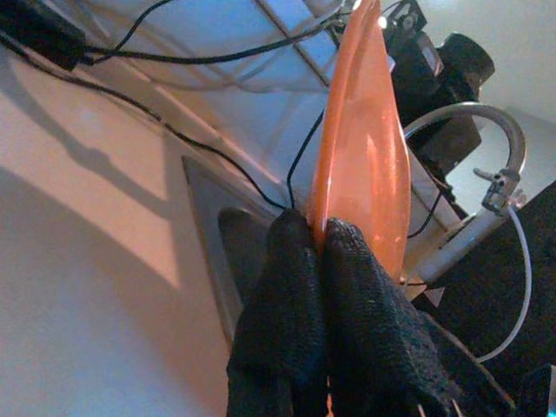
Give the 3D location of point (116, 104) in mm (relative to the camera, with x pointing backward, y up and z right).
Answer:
(-395, 120, -185)

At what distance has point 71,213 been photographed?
21.6 centimetres

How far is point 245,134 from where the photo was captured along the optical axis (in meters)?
0.54

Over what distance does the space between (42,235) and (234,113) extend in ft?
1.19

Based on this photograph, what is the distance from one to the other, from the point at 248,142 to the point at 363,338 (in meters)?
0.51

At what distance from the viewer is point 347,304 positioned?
0.213 feet

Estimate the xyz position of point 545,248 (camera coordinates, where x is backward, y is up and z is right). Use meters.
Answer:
(-0.610, -0.068, 0.468)

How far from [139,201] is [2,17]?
20.5cm

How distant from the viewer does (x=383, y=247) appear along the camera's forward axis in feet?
0.65

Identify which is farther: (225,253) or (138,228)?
(225,253)

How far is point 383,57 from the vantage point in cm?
15.7

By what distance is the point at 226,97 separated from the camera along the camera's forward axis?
488mm

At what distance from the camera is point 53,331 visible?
0.499 feet

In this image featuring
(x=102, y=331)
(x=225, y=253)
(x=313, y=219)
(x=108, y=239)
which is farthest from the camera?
(x=225, y=253)

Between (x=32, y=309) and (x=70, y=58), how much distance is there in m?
0.30

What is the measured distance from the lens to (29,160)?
0.734ft

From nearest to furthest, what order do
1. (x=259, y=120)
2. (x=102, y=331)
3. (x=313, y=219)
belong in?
(x=313, y=219) < (x=102, y=331) < (x=259, y=120)

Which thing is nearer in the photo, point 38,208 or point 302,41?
point 38,208

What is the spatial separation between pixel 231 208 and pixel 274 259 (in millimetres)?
368

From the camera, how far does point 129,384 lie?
16.1cm

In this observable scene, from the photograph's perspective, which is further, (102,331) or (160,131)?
(160,131)

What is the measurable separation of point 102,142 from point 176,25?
7.15 inches

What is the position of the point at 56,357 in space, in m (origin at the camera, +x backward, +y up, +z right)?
(-0.145, -0.061, -0.093)
